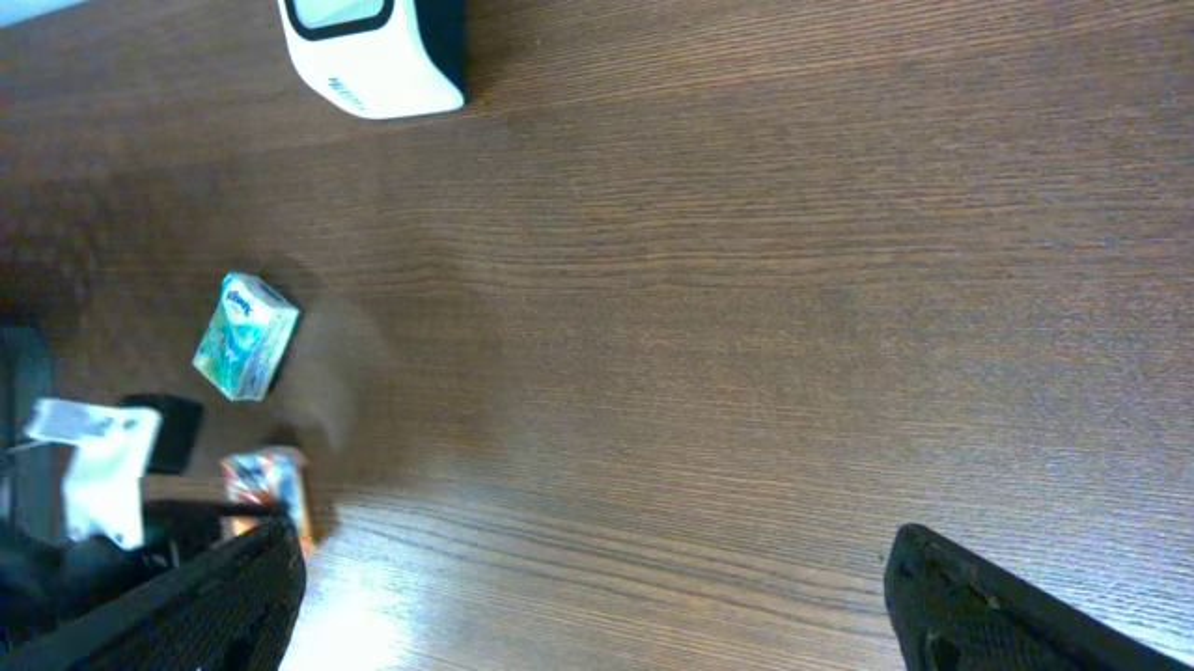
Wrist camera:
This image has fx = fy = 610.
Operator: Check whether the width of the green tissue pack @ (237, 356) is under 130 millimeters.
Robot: yes
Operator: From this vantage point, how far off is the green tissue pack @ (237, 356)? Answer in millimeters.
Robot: 407 millimeters
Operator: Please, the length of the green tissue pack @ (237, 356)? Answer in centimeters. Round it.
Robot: 8 centimeters
